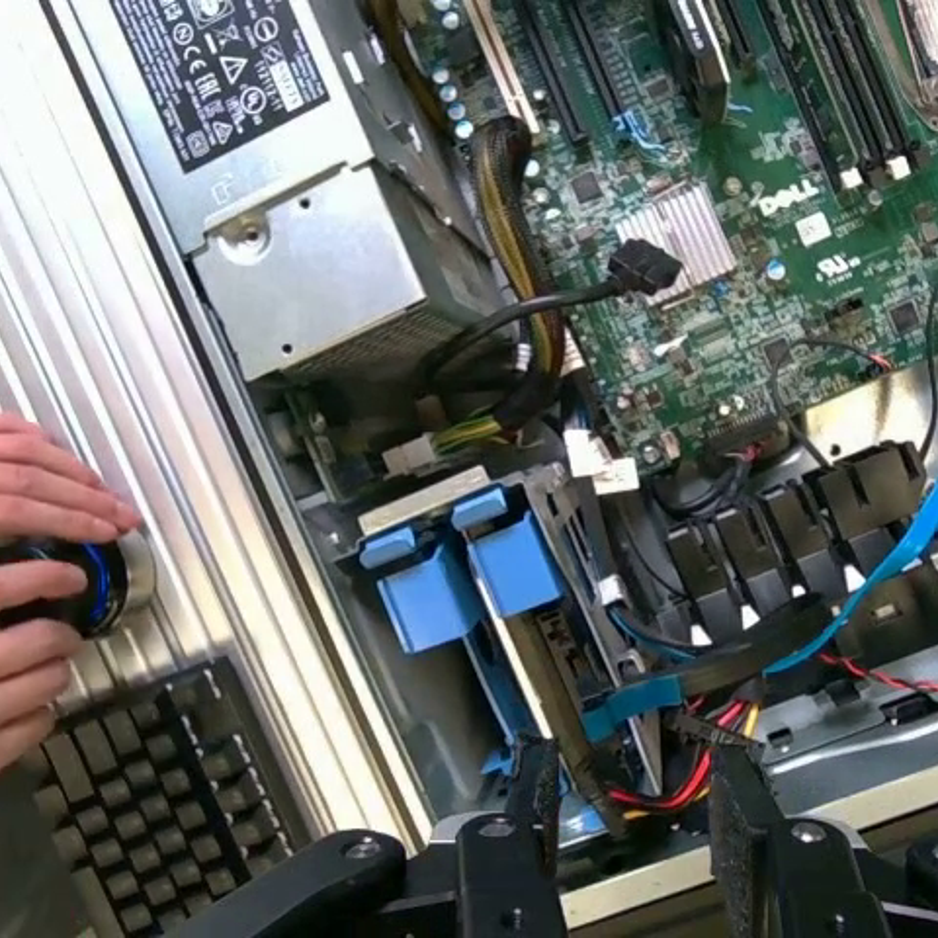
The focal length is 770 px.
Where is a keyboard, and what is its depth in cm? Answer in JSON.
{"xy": [151, 792], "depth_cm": 40.0}
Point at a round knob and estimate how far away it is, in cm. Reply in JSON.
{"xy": [94, 571], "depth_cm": 39.6}
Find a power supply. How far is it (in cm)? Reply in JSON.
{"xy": [307, 217], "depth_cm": 22.8}
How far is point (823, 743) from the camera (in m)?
0.279
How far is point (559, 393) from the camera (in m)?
0.330
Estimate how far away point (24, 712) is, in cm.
32.7
